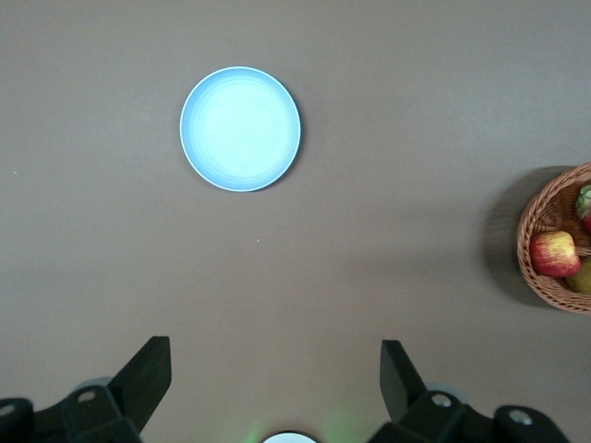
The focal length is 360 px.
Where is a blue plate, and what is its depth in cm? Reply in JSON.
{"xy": [241, 129], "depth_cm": 60.1}
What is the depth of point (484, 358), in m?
0.655
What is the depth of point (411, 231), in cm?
62.3
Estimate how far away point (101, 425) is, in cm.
9.1
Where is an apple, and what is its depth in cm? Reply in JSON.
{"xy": [552, 249], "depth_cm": 53.9}
